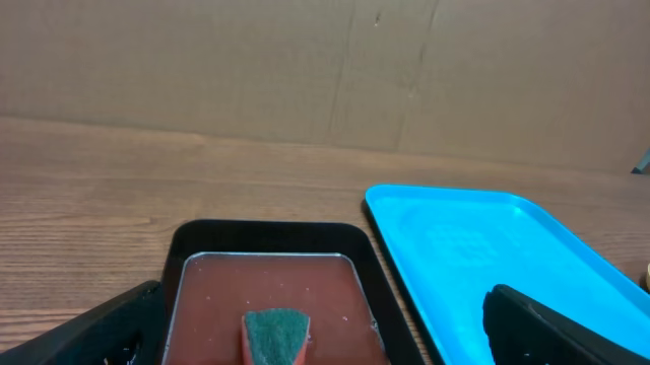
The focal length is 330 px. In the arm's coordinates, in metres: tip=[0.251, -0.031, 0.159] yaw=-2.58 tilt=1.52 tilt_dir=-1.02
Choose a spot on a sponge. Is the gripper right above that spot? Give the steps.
Sponge: pixel (274, 327)
Where the gripper would land: below the image
Offset right in the image ≈ -0.011 m
Offset up in the image ≈ 0.095 m
Image right, in the arm's axes = (cos(yaw), sin(yaw)) = (cos(-2.58), sin(-2.58)) = (-0.846, -0.533)
Image up, in the arm's axes = (-sin(yaw), cos(yaw)) = (0.533, -0.846)
Move = offset right * image right + offset up * image up = -0.011 * (-0.846, -0.533) + 0.095 * (0.533, -0.846) = (0.060, -0.075) m
Goal = tip + move = (0.251, -0.031) + (0.060, -0.075) = (0.311, -0.106) m
Distance to move = sqrt(0.060^2 + (-0.075)^2) = 0.096 m
Lined up (within 0.02 m)? 0.096 >= 0.02, so no
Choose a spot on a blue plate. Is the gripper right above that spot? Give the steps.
Blue plate: pixel (472, 239)
Where the gripper would land: below the image
Offset right in the image ≈ 0.232 m
Offset up in the image ≈ 0.285 m
Image right, in the arm's axes = (cos(yaw), sin(yaw)) = (cos(-2.58), sin(-2.58)) = (-0.846, -0.533)
Image up, in the arm's axes = (-sin(yaw), cos(yaw)) = (0.533, -0.846)
Move = offset right * image right + offset up * image up = 0.232 * (-0.846, -0.533) + 0.285 * (0.533, -0.846) = (-0.044, -0.365) m
Goal = tip + move = (0.251, -0.031) + (-0.044, -0.365) = (0.207, -0.396) m
Distance to move = sqrt((-0.044)^2 + (-0.365)^2) = 0.368 m
Lined up (within 0.02 m)? 0.368 >= 0.02, so no
